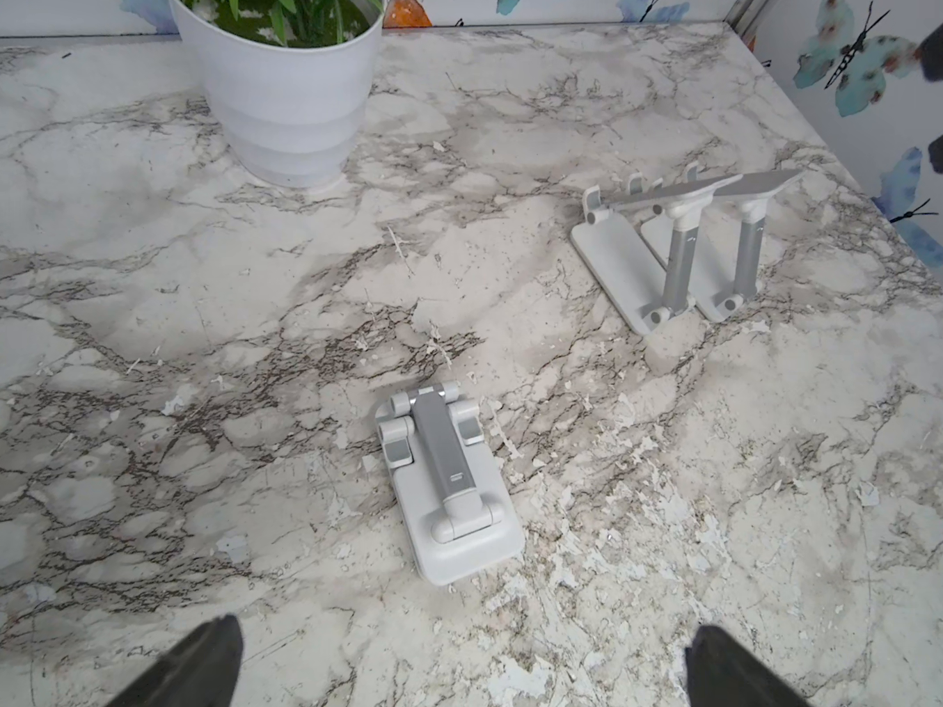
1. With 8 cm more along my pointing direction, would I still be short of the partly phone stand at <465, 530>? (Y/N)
Y
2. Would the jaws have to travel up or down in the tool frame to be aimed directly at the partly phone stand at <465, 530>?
down
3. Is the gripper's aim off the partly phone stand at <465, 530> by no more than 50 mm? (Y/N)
N
